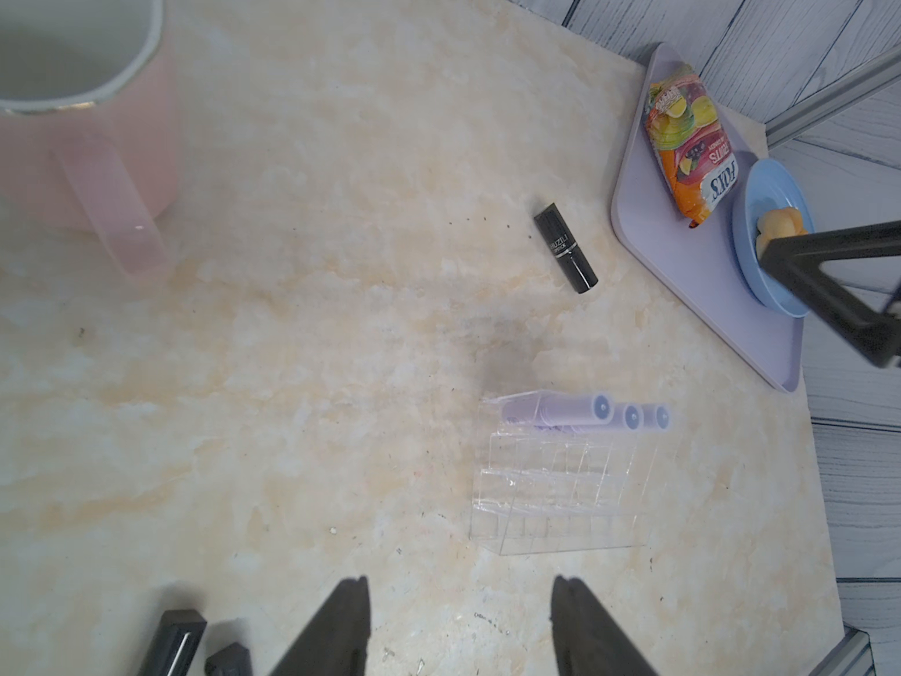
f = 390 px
How far must the jaws travel forward to reach the level of the pink mug near (66, 142)? (Unit: cm) Spell it out. Seven centimetres
Before approaching the pink mug near (66, 142), how far must I move horizontally and vertically to be lined up? (Unit: cm) Spell it out. Left by eleven centimetres, up by nine centimetres
